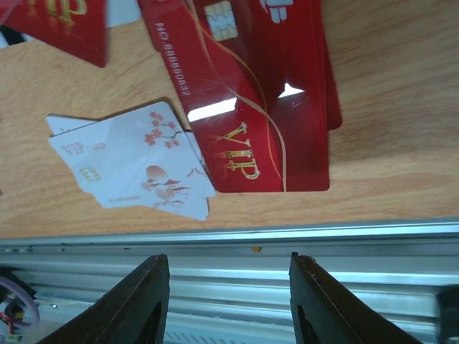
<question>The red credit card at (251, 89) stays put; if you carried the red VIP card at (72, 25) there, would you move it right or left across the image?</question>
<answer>right</answer>
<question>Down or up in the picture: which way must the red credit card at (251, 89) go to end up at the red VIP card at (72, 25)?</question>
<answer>up</answer>
